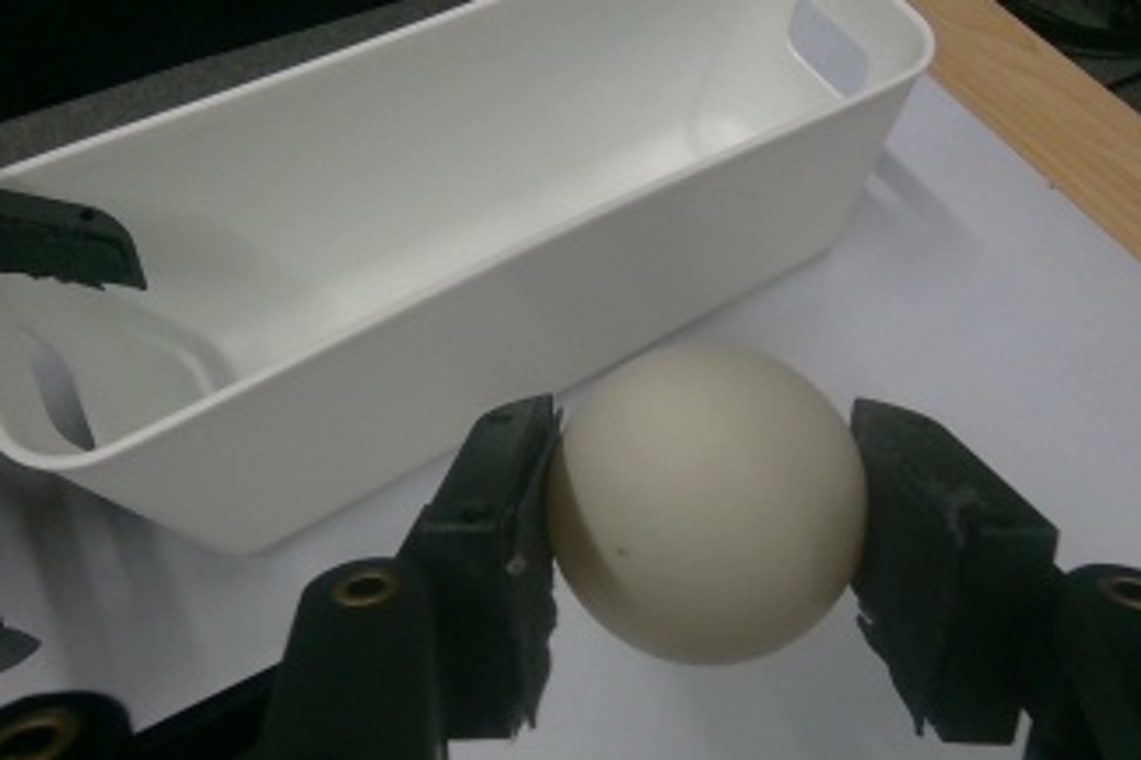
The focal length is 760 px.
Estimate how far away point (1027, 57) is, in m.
0.404
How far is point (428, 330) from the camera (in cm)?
19.9
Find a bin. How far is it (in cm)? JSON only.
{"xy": [411, 225], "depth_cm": 29.4}
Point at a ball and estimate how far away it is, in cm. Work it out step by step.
Position in the image: (708, 502)
Edges: (551, 504), (866, 504)
Size in the image = 866 − 551 = 315 px
True size ≈ 3.7 cm
Distance = focal length × true size ÷ size in the image = 760 × 3.7 ÷ 315 = 8.9 cm
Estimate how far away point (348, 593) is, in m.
0.070
